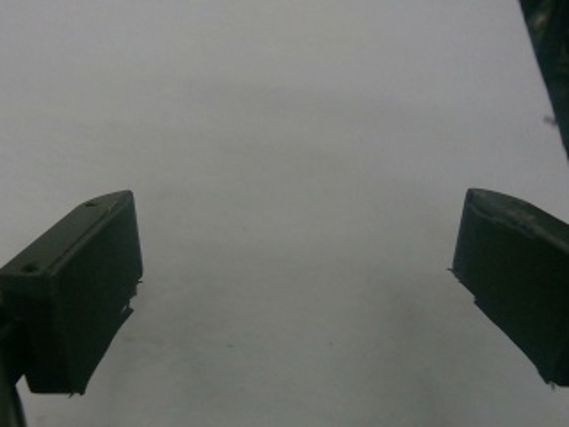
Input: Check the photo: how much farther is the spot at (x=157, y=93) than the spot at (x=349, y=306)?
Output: 32 mm more distance.
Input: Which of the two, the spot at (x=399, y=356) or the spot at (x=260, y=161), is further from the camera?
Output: The spot at (x=260, y=161) sits farther back.
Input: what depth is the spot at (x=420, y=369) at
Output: Estimated at 123 mm.
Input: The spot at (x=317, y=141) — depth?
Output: Approximately 157 mm.
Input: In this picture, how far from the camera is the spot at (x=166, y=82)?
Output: It's roughly 163 mm from the lens.
